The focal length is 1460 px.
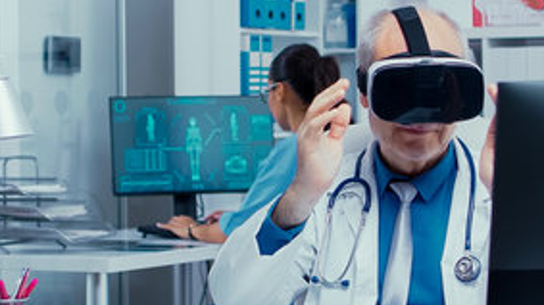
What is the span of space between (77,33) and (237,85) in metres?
0.61

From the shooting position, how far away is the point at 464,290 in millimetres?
2487

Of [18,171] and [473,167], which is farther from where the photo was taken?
[18,171]

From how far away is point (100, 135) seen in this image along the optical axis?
17.6 feet

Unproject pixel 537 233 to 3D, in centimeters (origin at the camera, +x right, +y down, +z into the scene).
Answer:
(35, 11, 197)

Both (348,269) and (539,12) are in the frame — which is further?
(539,12)

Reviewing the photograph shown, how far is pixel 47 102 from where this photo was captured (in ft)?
16.8

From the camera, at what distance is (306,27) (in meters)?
5.92

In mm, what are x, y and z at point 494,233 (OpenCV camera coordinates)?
(297, 107, 1961)

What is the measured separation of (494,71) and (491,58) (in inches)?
2.1

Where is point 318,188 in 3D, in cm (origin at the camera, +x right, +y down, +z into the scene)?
(8, 6, 244)

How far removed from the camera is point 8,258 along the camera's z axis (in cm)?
415

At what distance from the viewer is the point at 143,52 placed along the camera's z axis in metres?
5.62

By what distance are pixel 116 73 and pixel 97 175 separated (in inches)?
16.0

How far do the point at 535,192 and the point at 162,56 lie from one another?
12.7ft

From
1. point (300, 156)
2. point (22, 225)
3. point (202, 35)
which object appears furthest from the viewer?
point (202, 35)

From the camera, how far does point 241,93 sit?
538cm

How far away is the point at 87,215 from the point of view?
5307mm

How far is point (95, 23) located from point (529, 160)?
3.57 meters

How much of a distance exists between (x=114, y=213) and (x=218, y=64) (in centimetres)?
70

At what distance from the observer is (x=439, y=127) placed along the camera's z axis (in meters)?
2.51

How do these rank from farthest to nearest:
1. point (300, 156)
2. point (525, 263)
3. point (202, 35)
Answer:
point (202, 35)
point (300, 156)
point (525, 263)

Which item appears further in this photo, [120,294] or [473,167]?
[120,294]
